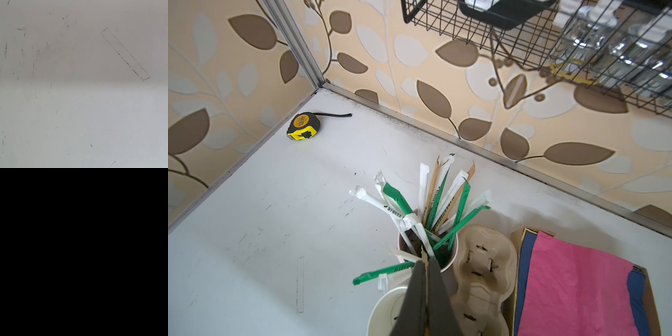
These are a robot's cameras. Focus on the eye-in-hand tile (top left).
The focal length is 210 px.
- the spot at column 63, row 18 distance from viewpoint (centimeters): 30.7
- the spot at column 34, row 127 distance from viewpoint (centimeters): 30.1
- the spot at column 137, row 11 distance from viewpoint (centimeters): 28.3
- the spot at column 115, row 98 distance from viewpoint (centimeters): 27.9
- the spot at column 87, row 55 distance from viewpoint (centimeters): 29.4
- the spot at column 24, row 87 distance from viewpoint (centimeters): 31.0
